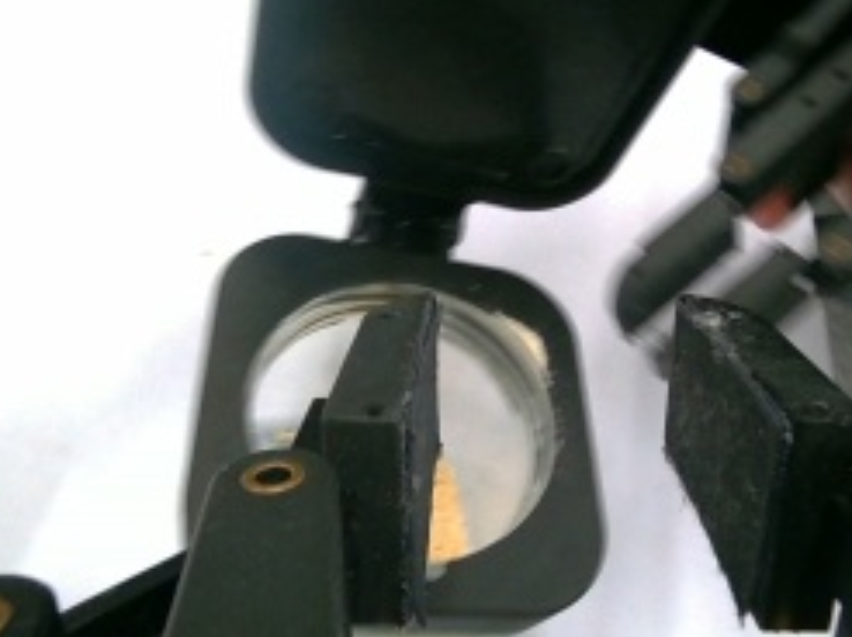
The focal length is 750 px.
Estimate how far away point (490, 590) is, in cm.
12.5
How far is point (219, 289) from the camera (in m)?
0.140
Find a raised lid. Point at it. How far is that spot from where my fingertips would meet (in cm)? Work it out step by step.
Where the fingertips would meet: pixel (548, 359), depth ≈ 11.2 cm
Raised lid: pixel (476, 50), depth ≈ 13.0 cm
Ahead = object depth - fingertip depth = 13.0 - 11.2 = 1.8 cm
Right of the fingertips ≈ -1.1 cm
Down from the fingertips ≈ -5.3 cm
Distance = √(ahead² + right² + down²) = √(1.8² + (-1.1)² + (-5.3)²) = 5.7 cm
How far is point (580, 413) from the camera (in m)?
0.151
